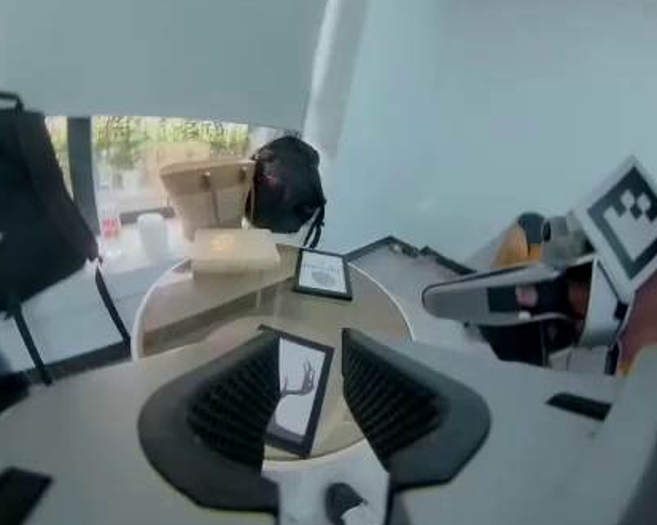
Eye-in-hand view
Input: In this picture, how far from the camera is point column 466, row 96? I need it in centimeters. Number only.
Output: 141.1
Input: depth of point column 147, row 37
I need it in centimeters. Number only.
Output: 42.5
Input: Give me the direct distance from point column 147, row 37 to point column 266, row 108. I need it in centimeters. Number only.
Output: 55.7
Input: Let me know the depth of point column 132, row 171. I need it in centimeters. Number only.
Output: 86.1
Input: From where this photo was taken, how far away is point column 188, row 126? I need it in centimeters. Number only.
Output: 96.8
